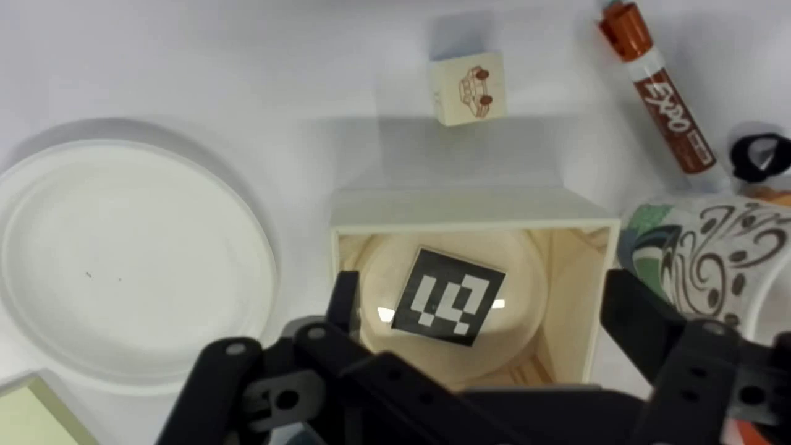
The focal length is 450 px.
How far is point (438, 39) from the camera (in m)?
0.22
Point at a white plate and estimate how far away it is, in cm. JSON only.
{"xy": [138, 261], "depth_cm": 25.1}
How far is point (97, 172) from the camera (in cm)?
22.7
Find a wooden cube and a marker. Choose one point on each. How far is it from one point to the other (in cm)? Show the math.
Wooden cube: pixel (468, 78), depth ≈ 21.2 cm
Marker: pixel (621, 25), depth ≈ 21.6 cm
Difference across the image ≈ 7.8 cm
Depth difference = 21.6 - 21.2 = 0.4 cm
Straight-line distance = √(difference across the image² + depth difference²) = √(7.8² + 0.4²) = 7.8 cm
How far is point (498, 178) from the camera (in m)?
0.25
